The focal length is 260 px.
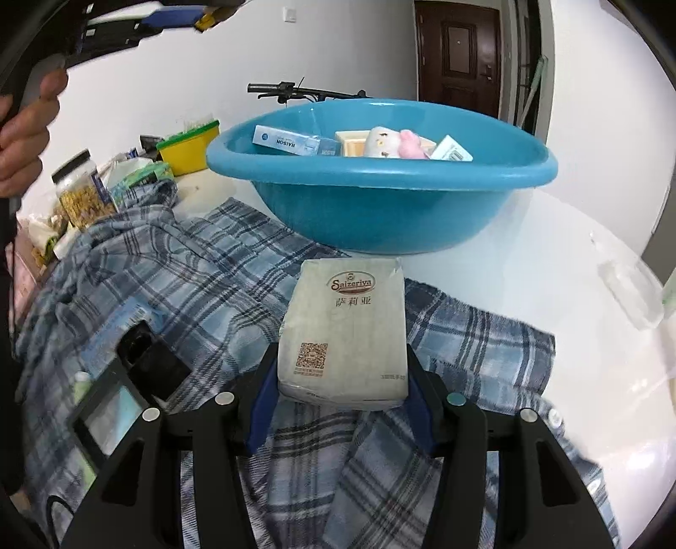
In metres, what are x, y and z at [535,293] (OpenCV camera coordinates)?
(0.164, 0.009, 0.168)

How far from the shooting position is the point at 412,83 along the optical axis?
2636mm

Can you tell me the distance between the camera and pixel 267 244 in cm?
23.0

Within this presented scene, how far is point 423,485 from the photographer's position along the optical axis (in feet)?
0.293

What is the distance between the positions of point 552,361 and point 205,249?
304 millimetres

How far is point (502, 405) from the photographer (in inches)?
4.35

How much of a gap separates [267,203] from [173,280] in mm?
117

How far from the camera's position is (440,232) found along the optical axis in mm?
167

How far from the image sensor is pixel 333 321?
114 mm

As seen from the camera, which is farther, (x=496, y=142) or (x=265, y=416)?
(x=496, y=142)

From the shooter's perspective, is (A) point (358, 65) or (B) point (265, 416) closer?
(B) point (265, 416)

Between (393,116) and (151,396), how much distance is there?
1.432ft

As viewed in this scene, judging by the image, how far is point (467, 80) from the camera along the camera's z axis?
243.3cm

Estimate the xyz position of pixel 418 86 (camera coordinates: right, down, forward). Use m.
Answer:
(1.206, -2.868, 2.858)

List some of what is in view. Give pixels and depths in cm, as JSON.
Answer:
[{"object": "basin", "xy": [380, 211], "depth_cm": 14.7}, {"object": "plaid cloth", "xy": [190, 275], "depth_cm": 21.1}, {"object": "tissue pack", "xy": [344, 330], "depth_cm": 11.1}]

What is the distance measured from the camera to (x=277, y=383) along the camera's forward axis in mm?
100

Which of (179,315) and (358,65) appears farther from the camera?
(358,65)

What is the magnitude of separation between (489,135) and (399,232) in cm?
22.5
